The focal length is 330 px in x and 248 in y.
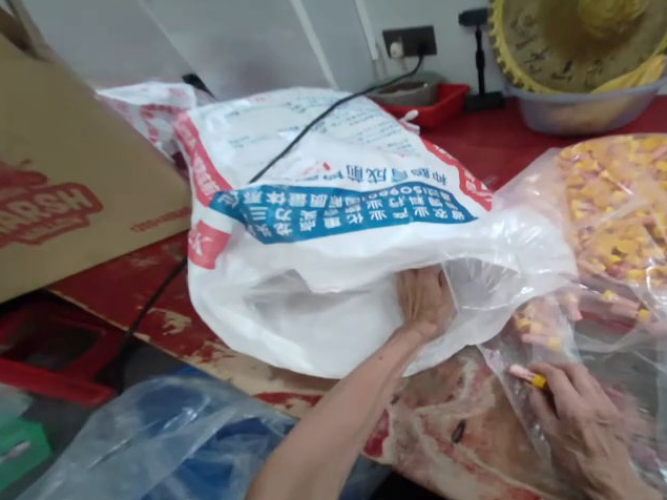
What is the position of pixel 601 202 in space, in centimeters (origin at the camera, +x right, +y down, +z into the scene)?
(40.2, -10.1, 41.6)

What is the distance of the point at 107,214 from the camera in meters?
0.815

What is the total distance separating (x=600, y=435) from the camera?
217 mm

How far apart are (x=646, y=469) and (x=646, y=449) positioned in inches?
0.84

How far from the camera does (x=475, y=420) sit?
0.312 meters

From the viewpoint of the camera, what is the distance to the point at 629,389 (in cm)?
26.3

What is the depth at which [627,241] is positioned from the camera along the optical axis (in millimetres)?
371

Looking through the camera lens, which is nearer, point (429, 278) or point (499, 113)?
point (429, 278)

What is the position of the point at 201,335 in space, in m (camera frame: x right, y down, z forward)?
(-0.202, 0.188, 0.600)

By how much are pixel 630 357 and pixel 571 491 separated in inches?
7.37

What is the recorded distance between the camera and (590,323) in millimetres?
331

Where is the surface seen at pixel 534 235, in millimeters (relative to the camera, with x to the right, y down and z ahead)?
(249, -27, 363)

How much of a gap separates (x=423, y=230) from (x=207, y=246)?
0.278 m

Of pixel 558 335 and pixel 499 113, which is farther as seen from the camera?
pixel 499 113

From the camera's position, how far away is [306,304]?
0.521 m

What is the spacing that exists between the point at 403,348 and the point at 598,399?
0.205 metres

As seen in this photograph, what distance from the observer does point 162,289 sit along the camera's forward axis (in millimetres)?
701

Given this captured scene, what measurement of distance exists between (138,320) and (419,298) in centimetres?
50.8

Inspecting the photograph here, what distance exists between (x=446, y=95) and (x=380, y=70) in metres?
0.361

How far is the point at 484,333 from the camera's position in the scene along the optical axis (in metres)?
0.363
